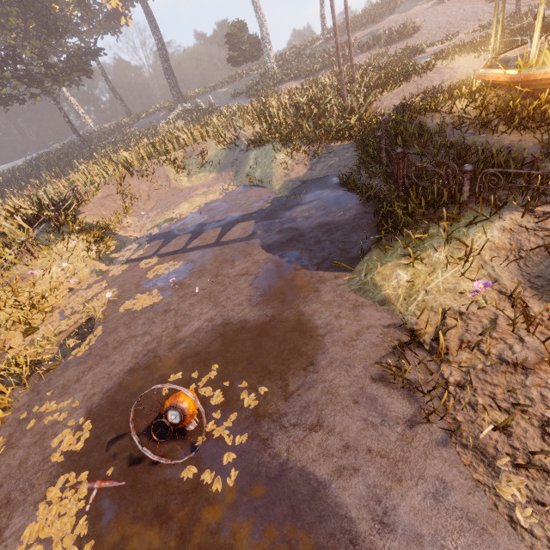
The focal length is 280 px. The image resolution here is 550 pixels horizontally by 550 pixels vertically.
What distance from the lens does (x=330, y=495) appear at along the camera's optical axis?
2.80 m

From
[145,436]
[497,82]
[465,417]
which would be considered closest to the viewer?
[465,417]

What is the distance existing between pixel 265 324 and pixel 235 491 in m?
2.51

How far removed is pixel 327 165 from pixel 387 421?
970 centimetres

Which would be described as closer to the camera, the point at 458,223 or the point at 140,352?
the point at 458,223

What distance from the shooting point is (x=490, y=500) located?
95.7 inches

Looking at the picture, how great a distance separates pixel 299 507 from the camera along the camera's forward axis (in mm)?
2797

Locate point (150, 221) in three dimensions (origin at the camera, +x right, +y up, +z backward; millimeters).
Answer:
(-5479, 2370, -12133)

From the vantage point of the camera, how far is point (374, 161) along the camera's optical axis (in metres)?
7.95

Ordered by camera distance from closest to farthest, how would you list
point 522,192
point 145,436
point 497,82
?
1. point 145,436
2. point 522,192
3. point 497,82

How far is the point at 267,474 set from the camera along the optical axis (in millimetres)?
3117

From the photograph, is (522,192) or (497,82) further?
(497,82)

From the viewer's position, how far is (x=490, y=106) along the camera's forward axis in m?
7.29

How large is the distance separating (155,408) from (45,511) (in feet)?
5.37

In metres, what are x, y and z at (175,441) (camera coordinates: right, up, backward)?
(-1.36, -2.28, -3.77)

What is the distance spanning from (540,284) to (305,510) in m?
4.24

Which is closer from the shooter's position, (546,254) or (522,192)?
(546,254)

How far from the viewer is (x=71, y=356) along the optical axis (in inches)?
240

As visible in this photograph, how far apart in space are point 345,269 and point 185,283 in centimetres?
413

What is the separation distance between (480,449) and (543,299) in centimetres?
234

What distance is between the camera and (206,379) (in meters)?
4.45

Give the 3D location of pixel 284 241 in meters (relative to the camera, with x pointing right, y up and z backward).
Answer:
(0.26, 0.89, -7.36)

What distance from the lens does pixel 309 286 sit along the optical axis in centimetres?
555
